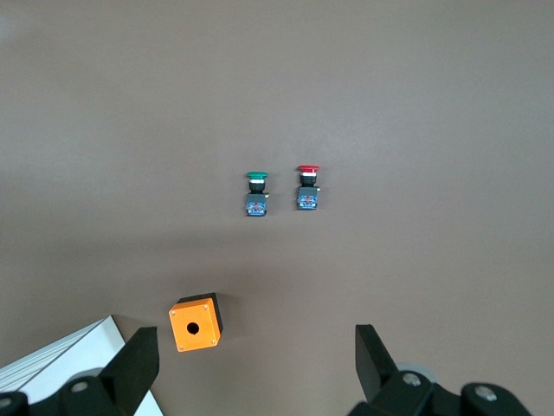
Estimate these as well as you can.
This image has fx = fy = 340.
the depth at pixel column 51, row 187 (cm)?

It's about 63.2 cm away.

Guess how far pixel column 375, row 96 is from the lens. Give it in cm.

Around 59.9 cm.

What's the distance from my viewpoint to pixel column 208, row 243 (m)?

Somewhere near 0.635 m.

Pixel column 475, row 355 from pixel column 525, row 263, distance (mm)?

Estimated: 200 mm.

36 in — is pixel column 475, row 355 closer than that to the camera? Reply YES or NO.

YES.

